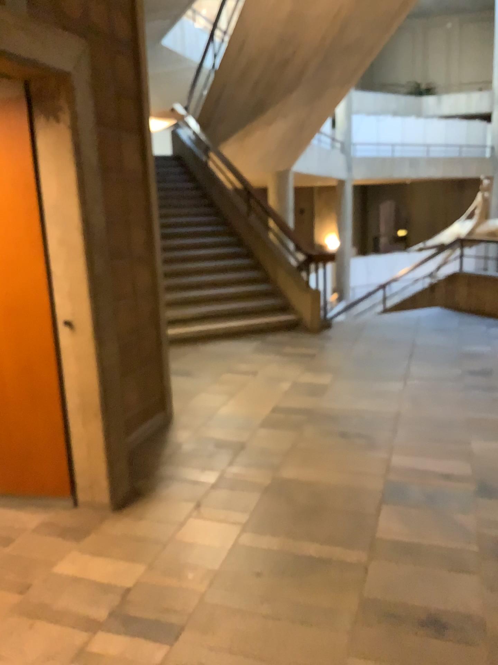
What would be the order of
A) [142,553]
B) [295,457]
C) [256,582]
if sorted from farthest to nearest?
[295,457]
[142,553]
[256,582]

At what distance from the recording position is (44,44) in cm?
228

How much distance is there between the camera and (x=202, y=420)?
4008mm

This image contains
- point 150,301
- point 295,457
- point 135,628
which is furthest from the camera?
point 150,301

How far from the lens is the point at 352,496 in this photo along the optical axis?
9.55ft

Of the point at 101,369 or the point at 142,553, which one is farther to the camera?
the point at 101,369

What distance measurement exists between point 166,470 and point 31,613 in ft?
3.97

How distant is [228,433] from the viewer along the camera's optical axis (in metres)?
3.76

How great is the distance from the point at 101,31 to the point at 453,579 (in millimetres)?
3187

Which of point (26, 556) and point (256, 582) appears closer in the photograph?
point (256, 582)

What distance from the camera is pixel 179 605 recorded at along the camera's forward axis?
2180mm

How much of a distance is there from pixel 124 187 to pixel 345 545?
7.78ft

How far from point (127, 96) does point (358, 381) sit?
279 centimetres

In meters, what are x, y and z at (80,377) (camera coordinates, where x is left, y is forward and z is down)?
(0.82, 2.76, 0.25)

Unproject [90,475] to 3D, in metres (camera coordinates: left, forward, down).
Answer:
(0.80, 2.88, 0.77)

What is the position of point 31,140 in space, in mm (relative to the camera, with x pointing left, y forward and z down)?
(974, 2527, -829)

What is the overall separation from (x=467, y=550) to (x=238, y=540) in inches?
39.3

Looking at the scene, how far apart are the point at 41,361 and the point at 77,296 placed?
15.4 inches

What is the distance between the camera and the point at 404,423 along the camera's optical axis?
3.79m

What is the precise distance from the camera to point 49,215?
8.55ft

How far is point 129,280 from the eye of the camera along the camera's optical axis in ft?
11.9

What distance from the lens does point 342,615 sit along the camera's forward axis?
6.83ft

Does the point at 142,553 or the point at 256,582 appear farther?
the point at 142,553
